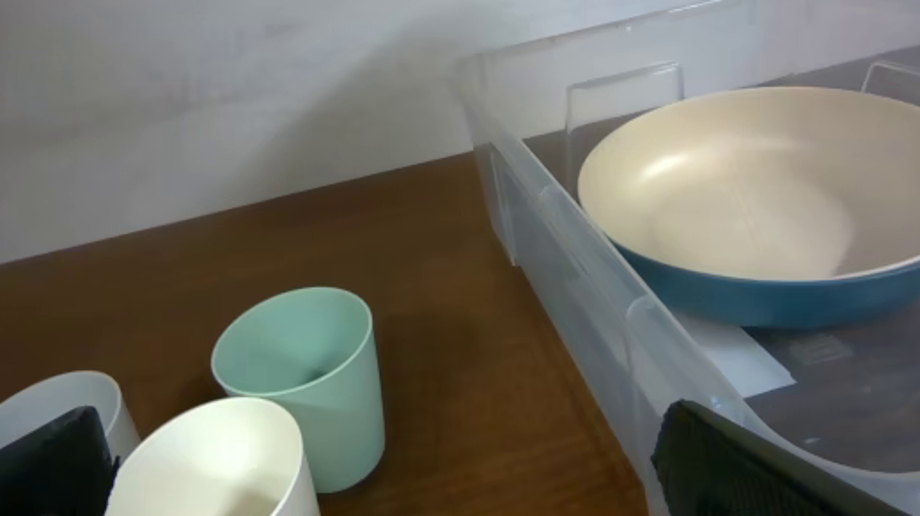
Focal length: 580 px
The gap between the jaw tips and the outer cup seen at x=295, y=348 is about 0.23 m.
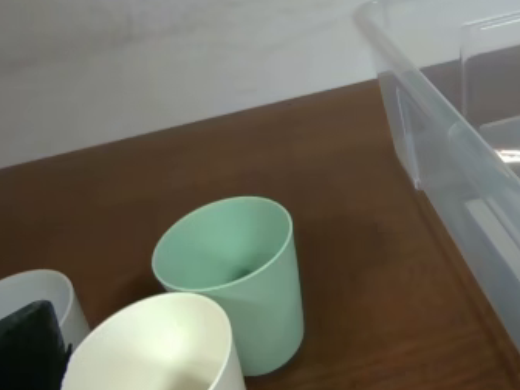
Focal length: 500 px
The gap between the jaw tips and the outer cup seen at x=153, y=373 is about 0.20 m.
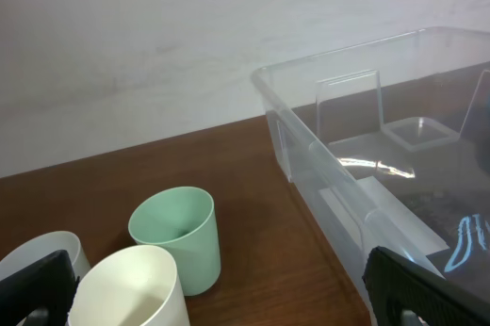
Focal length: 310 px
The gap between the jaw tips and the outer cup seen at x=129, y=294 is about 0.20 m.
